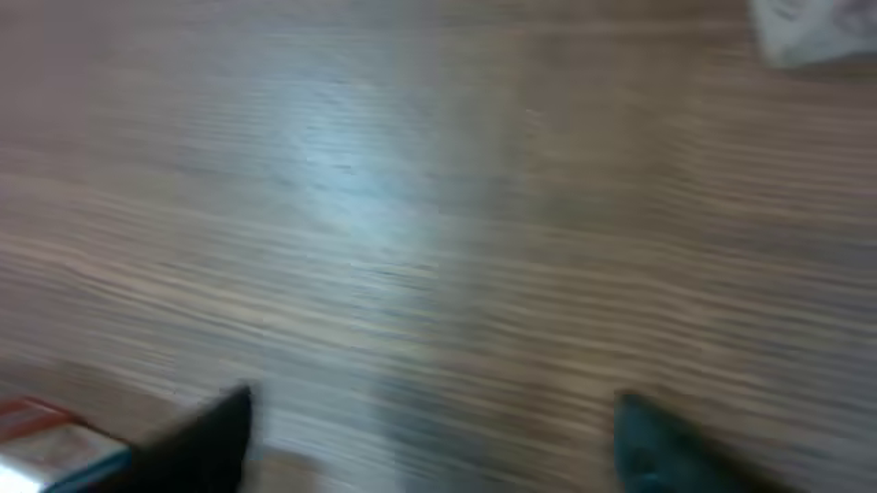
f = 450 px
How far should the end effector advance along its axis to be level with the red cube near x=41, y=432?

3.6 centimetres or so.

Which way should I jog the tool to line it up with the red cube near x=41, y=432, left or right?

Left for the red cube near x=41, y=432.

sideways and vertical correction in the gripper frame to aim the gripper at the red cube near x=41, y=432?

It's 13.2 centimetres left and 4.8 centimetres down.

